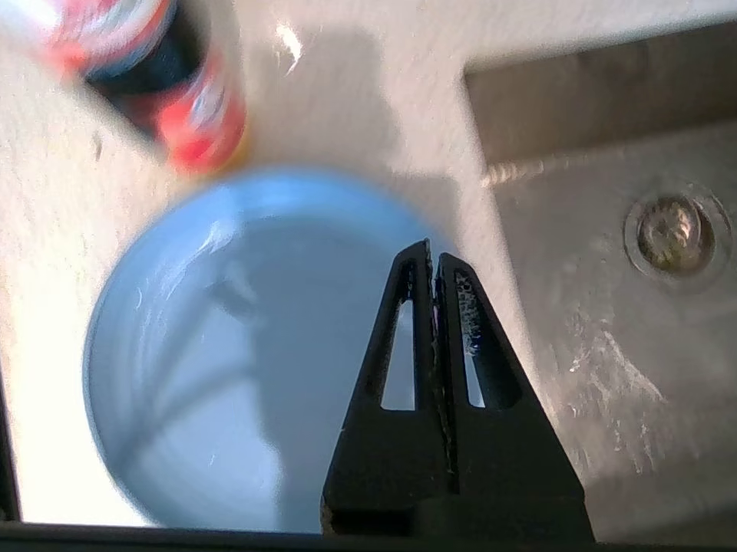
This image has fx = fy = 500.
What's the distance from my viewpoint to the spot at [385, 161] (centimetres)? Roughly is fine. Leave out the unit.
30
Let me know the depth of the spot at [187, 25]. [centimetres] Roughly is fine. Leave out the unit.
18
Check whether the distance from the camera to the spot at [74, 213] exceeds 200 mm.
Yep.
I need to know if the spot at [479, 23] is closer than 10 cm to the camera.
Nope.
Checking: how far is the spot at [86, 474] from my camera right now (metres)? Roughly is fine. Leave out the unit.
0.25
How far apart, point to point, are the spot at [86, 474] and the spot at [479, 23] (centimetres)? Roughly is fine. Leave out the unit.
34
